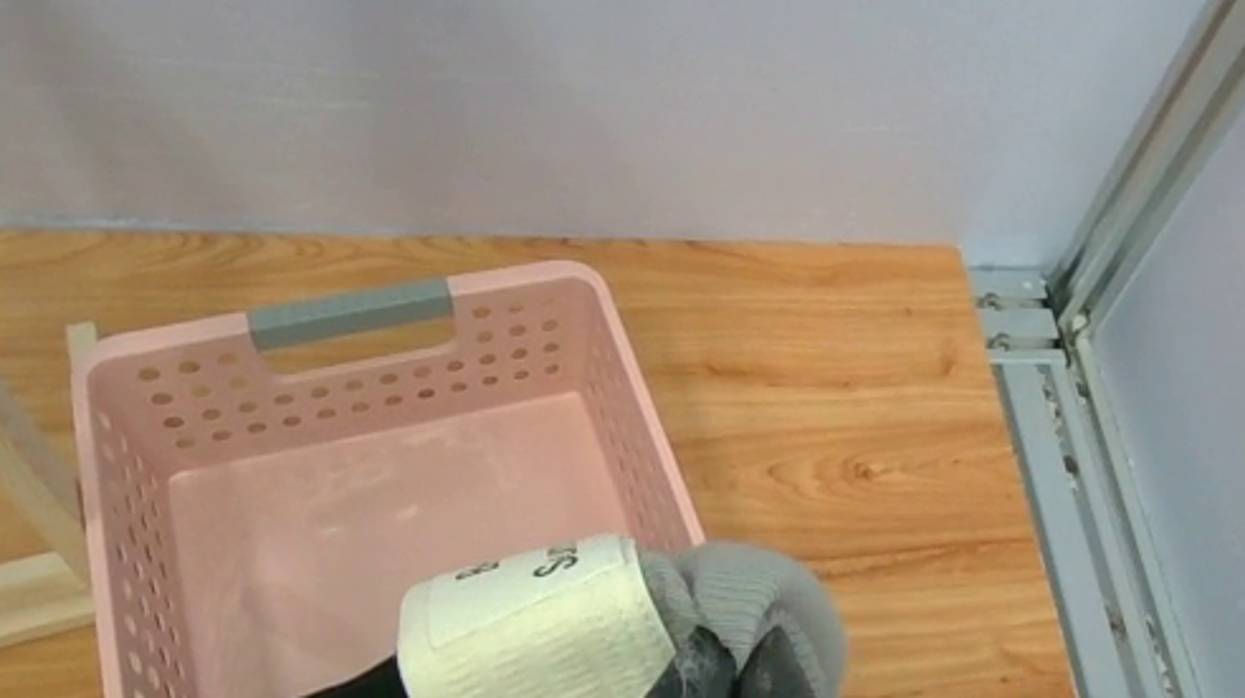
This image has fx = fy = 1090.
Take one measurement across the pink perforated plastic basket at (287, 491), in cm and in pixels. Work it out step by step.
True size ≈ 21.0 cm
Edge pixels: (93, 592), (682, 480)
Size in the image = √((682 - 93)² + (592 - 480)²) = 600 px
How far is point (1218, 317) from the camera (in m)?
0.547
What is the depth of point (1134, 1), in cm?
50.2
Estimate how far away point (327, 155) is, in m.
0.519
